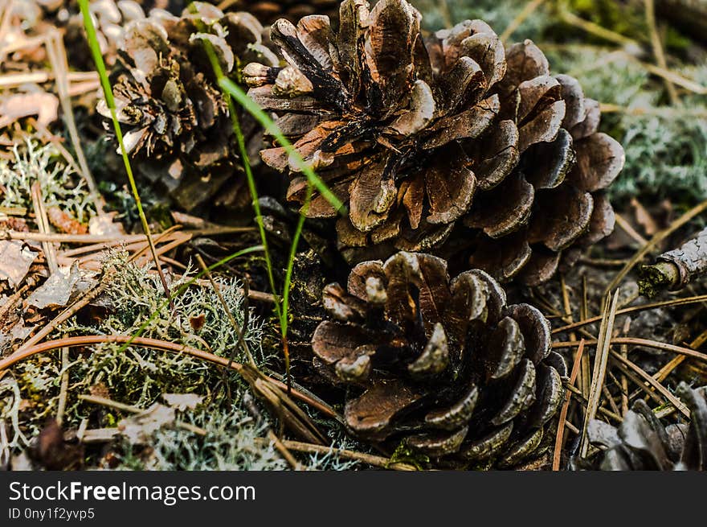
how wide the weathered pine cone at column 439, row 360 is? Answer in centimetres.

4.5 cm

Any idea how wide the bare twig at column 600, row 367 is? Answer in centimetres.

0.2 cm

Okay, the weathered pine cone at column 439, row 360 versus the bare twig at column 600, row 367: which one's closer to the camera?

the weathered pine cone

